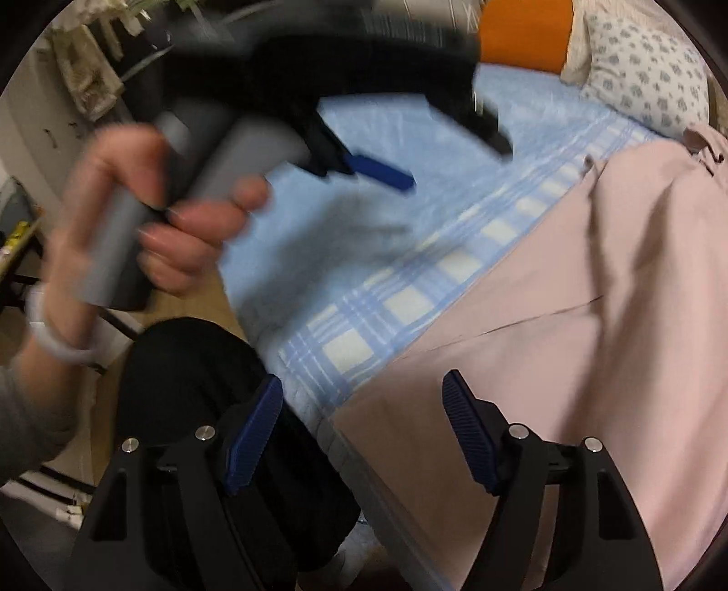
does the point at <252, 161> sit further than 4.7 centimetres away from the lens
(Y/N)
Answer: Y
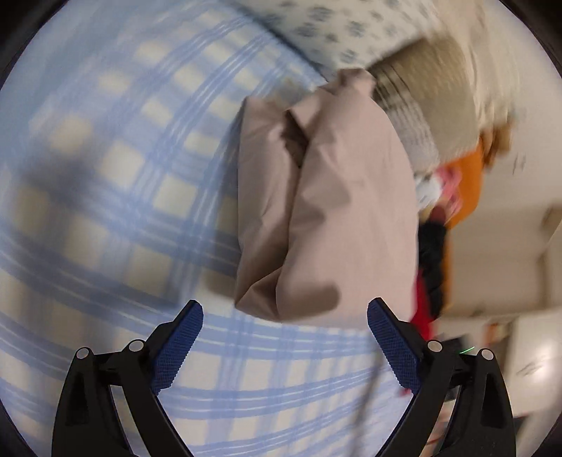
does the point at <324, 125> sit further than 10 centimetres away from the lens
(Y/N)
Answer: Y
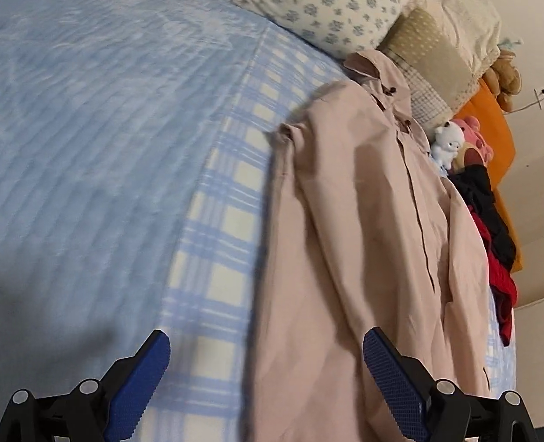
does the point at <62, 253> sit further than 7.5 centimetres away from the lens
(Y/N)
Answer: Y
